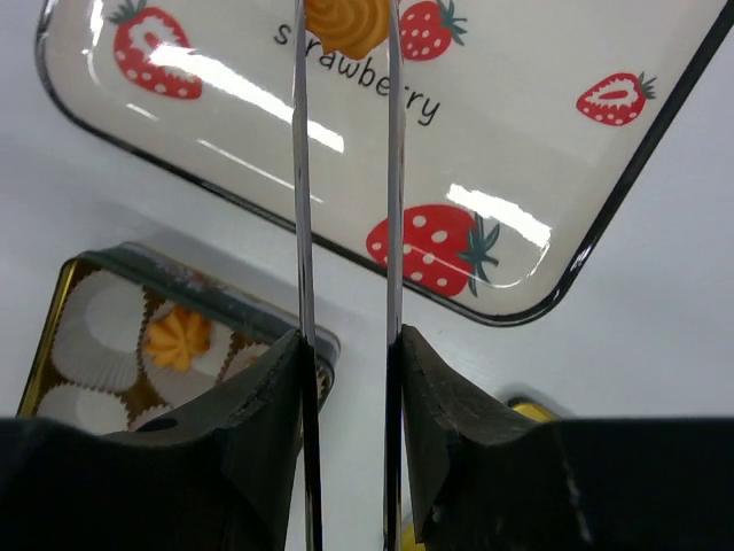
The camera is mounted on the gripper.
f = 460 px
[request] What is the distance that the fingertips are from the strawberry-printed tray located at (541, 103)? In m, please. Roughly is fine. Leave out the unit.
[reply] 0.21
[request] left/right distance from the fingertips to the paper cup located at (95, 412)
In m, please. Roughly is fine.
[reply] left 0.18
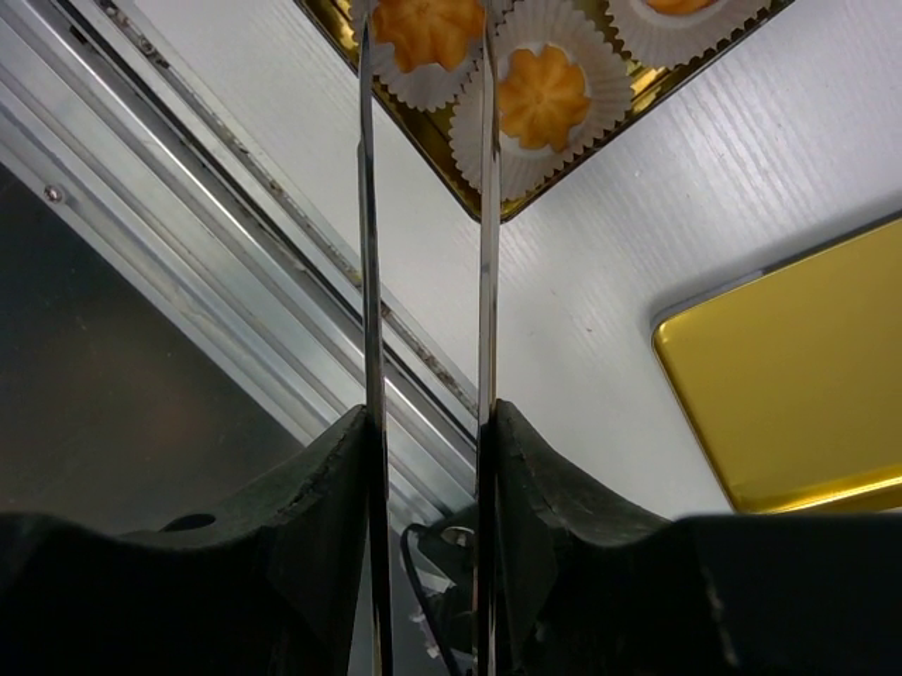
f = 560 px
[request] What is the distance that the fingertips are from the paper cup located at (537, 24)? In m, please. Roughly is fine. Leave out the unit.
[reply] 0.17
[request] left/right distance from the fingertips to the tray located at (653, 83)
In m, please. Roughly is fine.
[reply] right 0.08
